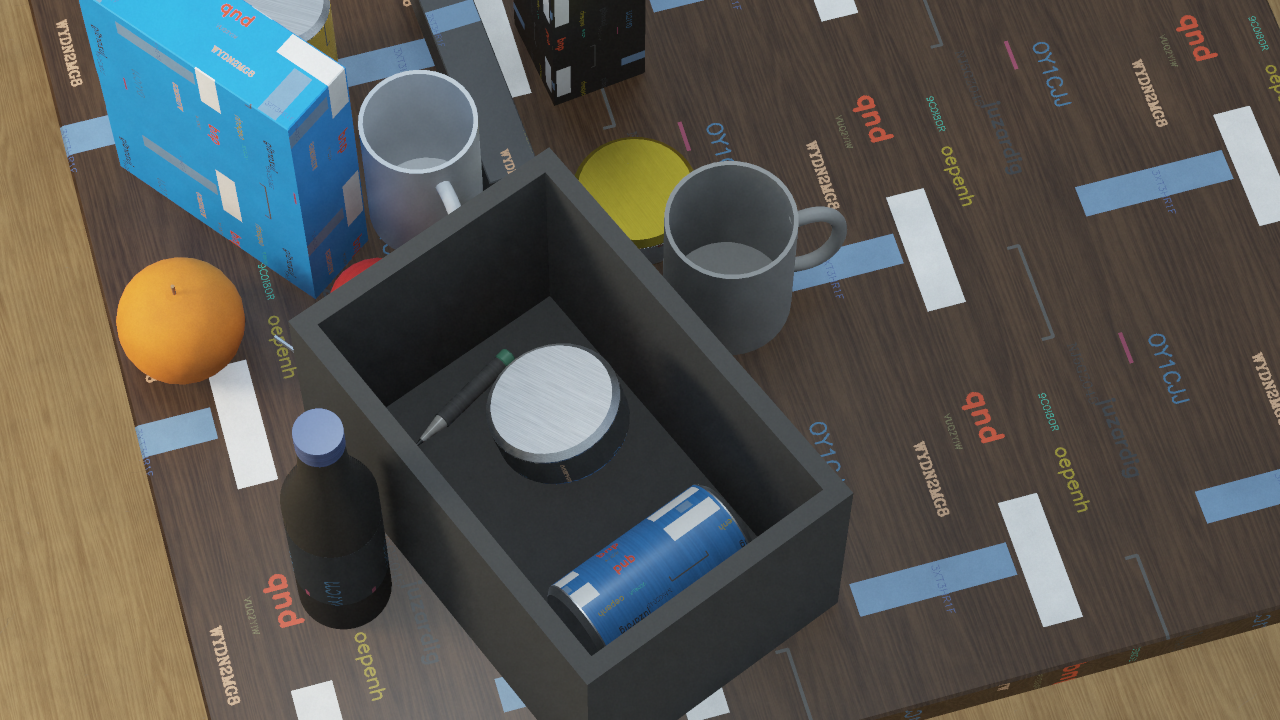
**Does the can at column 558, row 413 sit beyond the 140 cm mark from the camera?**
Yes.

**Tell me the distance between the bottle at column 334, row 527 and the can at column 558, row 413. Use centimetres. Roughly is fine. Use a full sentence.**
The distance from the bottle at column 334, row 527 to the can at column 558, row 413 is 16 cm.

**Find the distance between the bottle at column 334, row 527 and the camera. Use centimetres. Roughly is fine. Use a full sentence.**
Seen from the camera, the bottle at column 334, row 527 lies at a depth of 212 cm.

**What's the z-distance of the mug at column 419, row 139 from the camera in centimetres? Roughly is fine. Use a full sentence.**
Looking through the camera, the mug at column 419, row 139 is about 238 cm away.

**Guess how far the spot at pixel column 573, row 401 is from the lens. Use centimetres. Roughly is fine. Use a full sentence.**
The spot at pixel column 573, row 401 appears at a camera distance of 217 cm.

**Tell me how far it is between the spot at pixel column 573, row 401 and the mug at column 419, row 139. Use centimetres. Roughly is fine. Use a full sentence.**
The spot at pixel column 573, row 401 and the mug at column 419, row 139 sit about 29 cm from each other.

